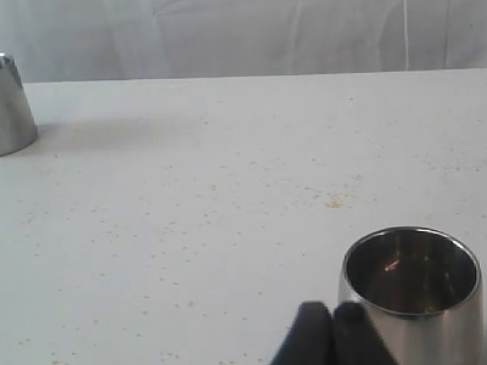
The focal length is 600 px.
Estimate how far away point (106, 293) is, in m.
0.391
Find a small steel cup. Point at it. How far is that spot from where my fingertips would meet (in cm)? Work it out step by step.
Where the fingertips would meet: pixel (332, 346), depth ≈ 12.0 cm
Small steel cup: pixel (415, 279), depth ≈ 32.9 cm
Forward = object depth − fingertip depth = 32.9 − 12.0 = 20.9 cm
Right of the fingertips ≈ 4.9 cm
Down from the fingertips ≈ 1.9 cm
Straight-line distance = √(forward² + right² + down²) = √(20.9² + 4.9² + 1.9²) = 21.6 cm
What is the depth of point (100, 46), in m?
0.783
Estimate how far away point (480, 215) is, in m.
0.450
